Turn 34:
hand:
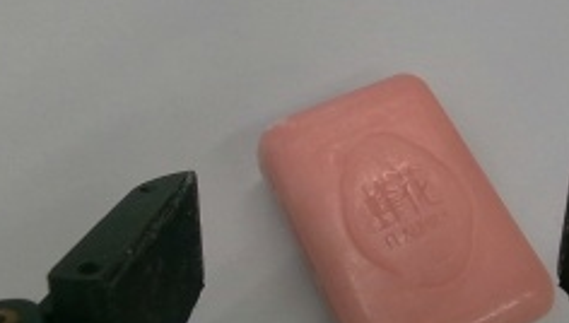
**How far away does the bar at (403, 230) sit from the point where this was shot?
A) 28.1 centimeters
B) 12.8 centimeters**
B) 12.8 centimeters

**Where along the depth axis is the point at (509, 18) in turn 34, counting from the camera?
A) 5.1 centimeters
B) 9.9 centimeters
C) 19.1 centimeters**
C) 19.1 centimeters

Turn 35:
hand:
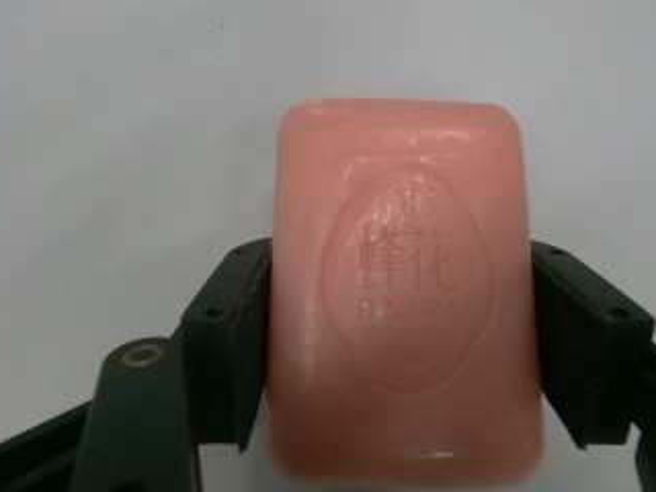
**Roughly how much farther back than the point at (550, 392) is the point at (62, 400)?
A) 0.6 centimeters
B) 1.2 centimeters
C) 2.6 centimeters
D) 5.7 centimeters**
C) 2.6 centimeters

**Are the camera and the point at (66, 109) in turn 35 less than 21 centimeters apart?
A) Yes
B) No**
A) Yes

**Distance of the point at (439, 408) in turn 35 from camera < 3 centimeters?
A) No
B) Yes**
A) No

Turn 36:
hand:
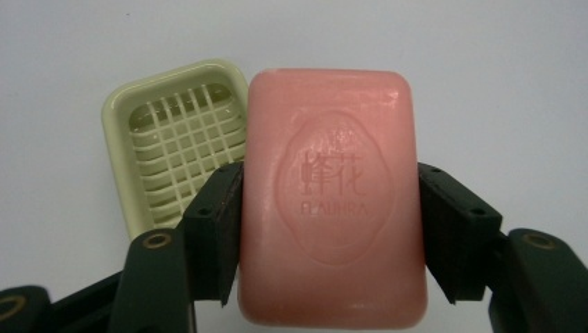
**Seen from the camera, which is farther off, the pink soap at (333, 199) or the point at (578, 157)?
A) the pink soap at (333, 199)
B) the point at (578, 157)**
B) the point at (578, 157)

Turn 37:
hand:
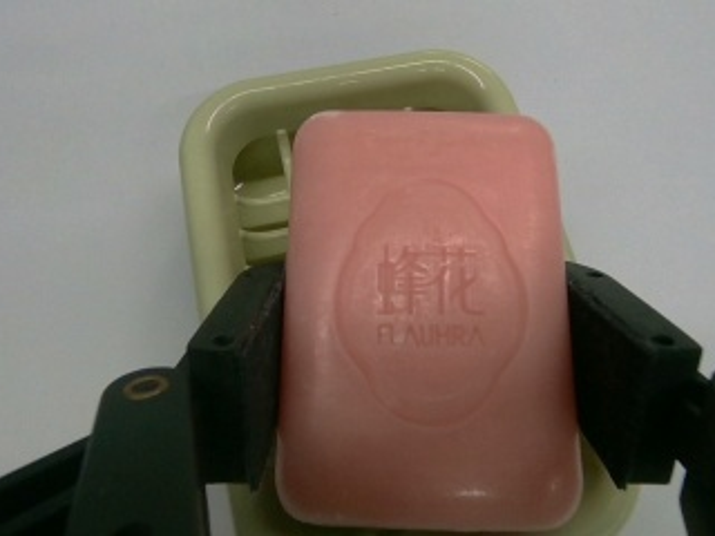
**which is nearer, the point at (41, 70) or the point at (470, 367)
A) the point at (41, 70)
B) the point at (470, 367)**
B) the point at (470, 367)

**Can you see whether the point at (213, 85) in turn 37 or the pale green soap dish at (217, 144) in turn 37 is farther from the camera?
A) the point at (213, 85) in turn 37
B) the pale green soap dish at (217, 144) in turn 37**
A) the point at (213, 85) in turn 37

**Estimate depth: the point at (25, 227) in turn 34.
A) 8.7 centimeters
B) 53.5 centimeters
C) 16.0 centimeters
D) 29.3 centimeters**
C) 16.0 centimeters

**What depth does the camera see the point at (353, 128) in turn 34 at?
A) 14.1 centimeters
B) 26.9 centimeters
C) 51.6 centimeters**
A) 14.1 centimeters

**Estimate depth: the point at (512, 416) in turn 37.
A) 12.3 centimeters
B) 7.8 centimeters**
B) 7.8 centimeters

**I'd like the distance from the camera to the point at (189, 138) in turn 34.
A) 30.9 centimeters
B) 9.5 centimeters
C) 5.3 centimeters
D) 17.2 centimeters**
D) 17.2 centimeters

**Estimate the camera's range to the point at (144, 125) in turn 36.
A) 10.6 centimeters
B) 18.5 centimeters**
B) 18.5 centimeters

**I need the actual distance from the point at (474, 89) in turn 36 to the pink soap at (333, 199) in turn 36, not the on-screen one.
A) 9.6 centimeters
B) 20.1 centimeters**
B) 20.1 centimeters

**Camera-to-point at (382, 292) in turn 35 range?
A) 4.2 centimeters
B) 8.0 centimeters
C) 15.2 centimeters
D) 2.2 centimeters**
B) 8.0 centimeters

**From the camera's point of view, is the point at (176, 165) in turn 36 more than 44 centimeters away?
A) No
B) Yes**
A) No

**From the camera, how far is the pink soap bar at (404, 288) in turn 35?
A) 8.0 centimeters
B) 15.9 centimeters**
A) 8.0 centimeters

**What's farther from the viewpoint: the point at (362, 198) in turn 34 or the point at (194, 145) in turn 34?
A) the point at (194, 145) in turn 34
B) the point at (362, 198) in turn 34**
A) the point at (194, 145) in turn 34

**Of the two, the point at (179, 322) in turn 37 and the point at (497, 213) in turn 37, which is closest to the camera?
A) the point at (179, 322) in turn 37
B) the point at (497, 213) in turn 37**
B) the point at (497, 213) in turn 37

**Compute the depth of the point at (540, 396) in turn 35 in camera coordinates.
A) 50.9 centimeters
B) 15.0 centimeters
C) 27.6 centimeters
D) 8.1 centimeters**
D) 8.1 centimeters

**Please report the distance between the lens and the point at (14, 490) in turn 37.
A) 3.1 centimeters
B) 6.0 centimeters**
B) 6.0 centimeters

